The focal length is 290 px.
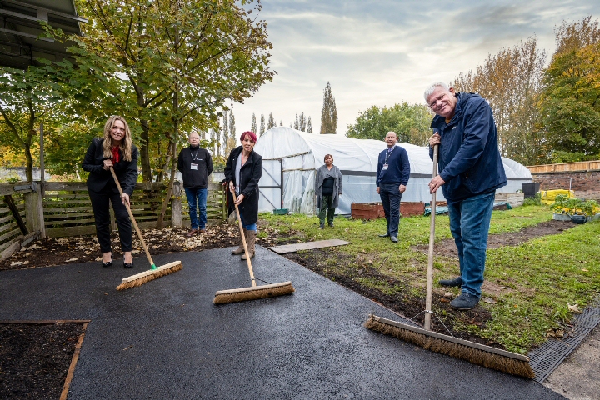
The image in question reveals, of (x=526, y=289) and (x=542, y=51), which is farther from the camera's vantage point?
(x=542, y=51)

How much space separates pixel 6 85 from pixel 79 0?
312cm

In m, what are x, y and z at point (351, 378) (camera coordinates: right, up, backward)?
(0.31, -1.08, -1.76)

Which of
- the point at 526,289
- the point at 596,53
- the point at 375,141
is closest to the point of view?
the point at 526,289

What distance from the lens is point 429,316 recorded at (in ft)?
7.14

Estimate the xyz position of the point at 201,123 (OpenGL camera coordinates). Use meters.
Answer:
(-2.40, 1.85, -7.05)

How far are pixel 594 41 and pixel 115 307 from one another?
1314 inches

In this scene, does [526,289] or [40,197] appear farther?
[40,197]

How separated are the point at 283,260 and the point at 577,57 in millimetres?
30145

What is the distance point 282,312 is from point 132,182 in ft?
8.98

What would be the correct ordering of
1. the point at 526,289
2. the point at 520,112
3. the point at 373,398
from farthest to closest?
1. the point at 520,112
2. the point at 526,289
3. the point at 373,398

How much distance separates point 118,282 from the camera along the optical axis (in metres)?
3.50

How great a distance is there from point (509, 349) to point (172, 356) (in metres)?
2.33

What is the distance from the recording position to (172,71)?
565cm

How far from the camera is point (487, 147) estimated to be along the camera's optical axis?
265 centimetres

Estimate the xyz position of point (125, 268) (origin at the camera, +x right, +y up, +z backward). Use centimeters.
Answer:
(-240, -95, -400)

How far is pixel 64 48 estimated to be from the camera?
5609mm

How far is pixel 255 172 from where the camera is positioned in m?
4.33

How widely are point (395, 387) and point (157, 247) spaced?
15.7ft

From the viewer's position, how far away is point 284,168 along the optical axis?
1292cm

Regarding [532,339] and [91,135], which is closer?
[532,339]

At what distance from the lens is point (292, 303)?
9.52 feet

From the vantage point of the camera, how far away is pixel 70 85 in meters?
4.90
